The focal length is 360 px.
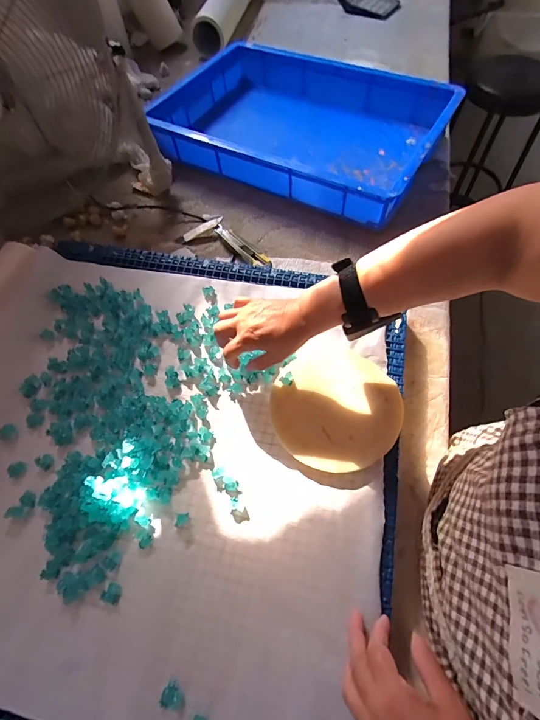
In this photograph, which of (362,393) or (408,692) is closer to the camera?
(408,692)

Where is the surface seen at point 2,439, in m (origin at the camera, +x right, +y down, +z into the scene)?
(-0.347, 0.103, 0.461)

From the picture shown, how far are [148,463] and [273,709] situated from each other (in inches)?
10.60

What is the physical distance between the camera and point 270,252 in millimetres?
702

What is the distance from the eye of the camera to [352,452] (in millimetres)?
424

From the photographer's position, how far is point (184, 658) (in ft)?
1.143

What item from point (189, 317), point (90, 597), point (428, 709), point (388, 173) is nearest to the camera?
point (428, 709)

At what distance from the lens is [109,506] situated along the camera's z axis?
0.403m

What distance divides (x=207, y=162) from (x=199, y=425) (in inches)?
25.81

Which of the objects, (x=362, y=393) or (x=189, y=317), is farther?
(x=189, y=317)

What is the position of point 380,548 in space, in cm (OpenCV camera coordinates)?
(11.8, 20.1, 37.9)

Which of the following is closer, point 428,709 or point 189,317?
point 428,709

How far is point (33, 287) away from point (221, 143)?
47.8cm

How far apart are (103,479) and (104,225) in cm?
56.8

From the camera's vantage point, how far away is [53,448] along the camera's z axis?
45.9 cm

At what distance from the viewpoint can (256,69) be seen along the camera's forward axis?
1.046 m

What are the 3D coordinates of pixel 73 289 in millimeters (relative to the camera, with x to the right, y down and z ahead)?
(-324, -116, 585)

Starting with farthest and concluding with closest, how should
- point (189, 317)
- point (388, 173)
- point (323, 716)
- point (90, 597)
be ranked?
point (388, 173) → point (189, 317) → point (90, 597) → point (323, 716)

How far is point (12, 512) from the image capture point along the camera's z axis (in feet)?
1.373

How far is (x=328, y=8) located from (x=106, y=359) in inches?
76.90

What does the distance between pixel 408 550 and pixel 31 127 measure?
3.459 ft

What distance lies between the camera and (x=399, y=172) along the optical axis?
2.680 feet

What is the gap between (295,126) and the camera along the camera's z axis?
94.0 cm
